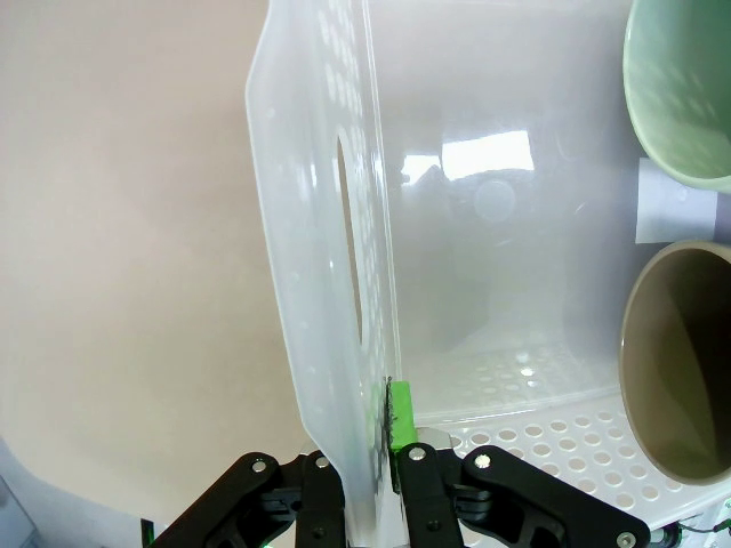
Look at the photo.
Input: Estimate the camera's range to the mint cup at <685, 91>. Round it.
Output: 14 cm
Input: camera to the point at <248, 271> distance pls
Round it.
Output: 19 cm
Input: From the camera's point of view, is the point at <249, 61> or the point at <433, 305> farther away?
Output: the point at <433, 305>
